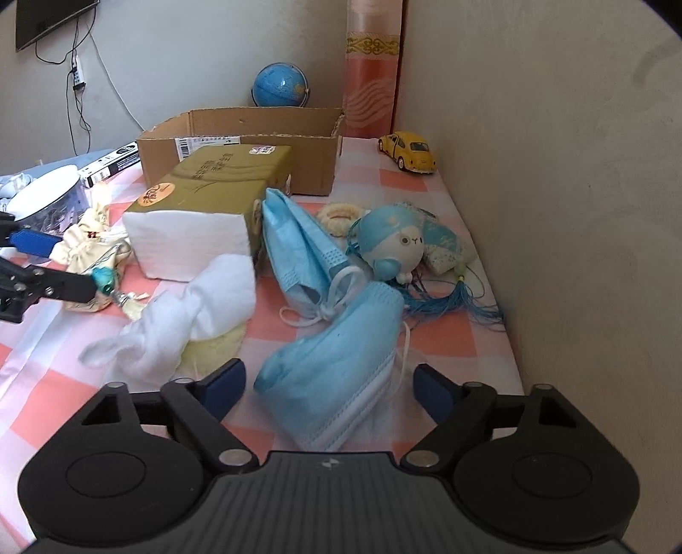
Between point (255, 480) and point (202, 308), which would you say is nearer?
point (255, 480)

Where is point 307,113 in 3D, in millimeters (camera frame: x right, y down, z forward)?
(-32, -234, 369)

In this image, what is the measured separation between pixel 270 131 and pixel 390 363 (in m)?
0.368

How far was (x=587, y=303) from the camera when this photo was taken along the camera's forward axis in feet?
0.408

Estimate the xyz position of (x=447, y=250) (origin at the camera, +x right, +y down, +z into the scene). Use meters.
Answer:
(0.087, -0.032, 0.227)

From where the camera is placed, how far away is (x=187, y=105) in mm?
1123

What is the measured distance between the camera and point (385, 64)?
69.3 cm

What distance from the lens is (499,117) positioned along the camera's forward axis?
0.218m

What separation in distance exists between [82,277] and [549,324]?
0.948 feet

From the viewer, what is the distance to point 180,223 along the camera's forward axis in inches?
7.15

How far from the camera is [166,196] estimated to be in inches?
7.50

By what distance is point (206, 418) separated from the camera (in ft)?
0.231

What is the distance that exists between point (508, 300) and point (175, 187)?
25.6 centimetres

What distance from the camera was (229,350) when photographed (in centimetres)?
17.6

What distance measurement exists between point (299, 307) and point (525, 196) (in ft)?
0.580

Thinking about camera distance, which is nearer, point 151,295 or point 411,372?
point 411,372

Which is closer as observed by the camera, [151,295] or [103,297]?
[103,297]

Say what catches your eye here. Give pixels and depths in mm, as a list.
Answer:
- blue face mask (337,384): 131 mm
